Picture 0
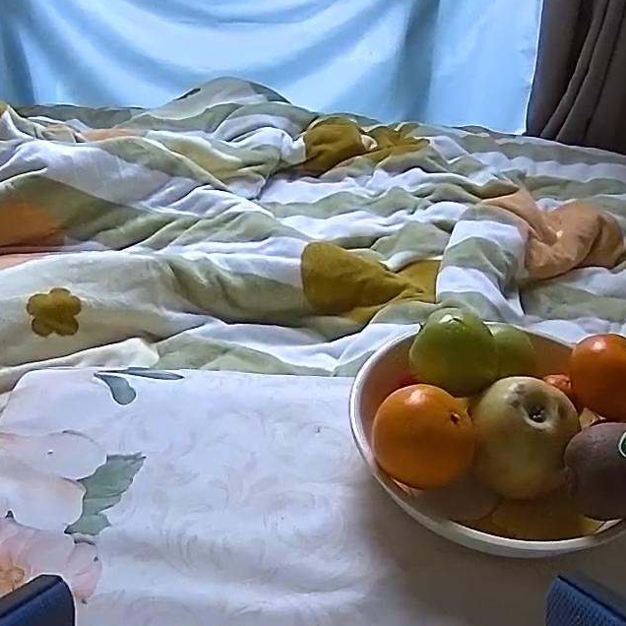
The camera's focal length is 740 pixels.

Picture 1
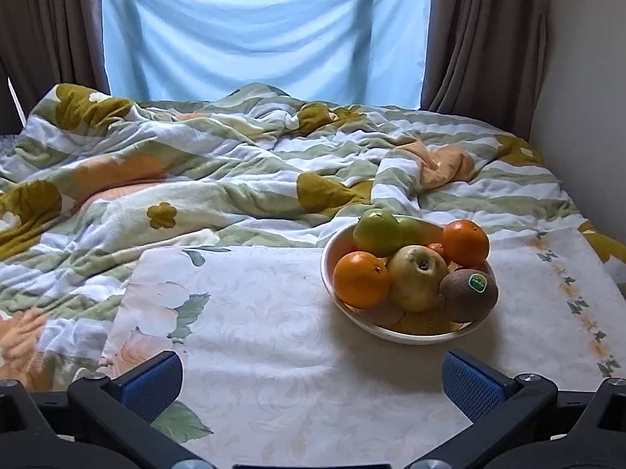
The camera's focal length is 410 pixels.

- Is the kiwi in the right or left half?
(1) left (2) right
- (2) right
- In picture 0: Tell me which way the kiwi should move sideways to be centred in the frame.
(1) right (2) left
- (2) left
